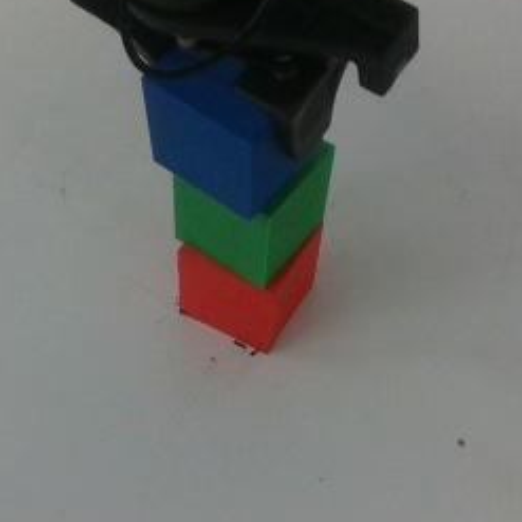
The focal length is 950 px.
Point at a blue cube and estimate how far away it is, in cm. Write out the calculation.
Pixel: (214, 146)
Edges: (178, 81), (259, 212)
Size in the image = √((259 - 178)² + (212 - 81)²) = 154 px
Physical size ≈ 6.0 cm
Depth = focal length · physical size / size in the image = 950 · 6.0 / 154 = 37.0 cm
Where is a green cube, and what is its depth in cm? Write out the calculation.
Pixel: (252, 244)
Edges: (182, 241), (324, 207)
Size in the image = √((324 - 182)² + (241 - 207)²) = 146 px
Physical size ≈ 6.5 cm
Depth = focal length · physical size / size in the image = 950 · 6.5 / 146 = 42.3 cm
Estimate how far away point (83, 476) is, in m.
0.432
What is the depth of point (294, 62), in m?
0.305
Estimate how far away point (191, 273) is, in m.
0.447
